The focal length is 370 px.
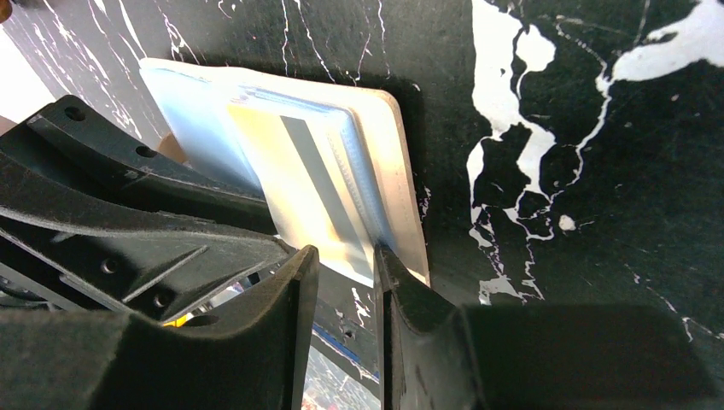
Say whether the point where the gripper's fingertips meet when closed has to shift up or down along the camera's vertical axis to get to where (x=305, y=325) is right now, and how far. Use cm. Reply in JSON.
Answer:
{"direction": "down", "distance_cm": 2.3}

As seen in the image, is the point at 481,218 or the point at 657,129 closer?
the point at 657,129

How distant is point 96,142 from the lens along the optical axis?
170mm

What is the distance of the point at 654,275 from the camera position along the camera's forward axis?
8.5 cm

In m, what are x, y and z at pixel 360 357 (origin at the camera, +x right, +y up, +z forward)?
(-0.001, -0.114, 0.283)

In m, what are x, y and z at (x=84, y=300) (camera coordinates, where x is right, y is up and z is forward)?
(-0.126, -0.042, 0.166)

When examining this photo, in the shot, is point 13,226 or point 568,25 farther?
point 13,226

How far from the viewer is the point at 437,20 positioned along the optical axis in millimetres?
82

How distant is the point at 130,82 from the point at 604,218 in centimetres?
27.5

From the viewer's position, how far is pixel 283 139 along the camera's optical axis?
13.3 centimetres

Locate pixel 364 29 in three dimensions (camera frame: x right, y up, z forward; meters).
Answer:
(0.001, 0.047, 0.096)

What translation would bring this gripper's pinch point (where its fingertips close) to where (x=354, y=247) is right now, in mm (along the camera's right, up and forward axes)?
(5, 1, 8)

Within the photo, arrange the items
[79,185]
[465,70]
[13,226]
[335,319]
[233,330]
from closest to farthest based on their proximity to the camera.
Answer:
[233,330] < [465,70] < [13,226] < [79,185] < [335,319]

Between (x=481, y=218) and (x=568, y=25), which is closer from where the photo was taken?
(x=568, y=25)

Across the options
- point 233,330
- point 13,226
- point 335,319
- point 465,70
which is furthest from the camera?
point 335,319

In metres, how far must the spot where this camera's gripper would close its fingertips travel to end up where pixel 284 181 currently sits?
0.038

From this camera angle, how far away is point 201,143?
186mm

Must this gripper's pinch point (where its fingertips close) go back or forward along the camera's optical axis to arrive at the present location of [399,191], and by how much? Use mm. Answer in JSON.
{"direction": "back", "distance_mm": 30}

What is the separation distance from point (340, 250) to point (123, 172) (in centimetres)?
10.9

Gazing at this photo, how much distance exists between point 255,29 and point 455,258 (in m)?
0.104

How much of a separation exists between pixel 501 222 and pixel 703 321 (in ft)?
0.162

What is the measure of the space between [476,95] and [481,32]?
0.046 feet

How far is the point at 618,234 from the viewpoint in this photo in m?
0.085

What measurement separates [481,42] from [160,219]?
0.469ft

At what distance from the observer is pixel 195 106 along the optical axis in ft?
0.553

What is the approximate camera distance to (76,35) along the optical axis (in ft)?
0.835

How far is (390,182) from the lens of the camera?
0.390 feet
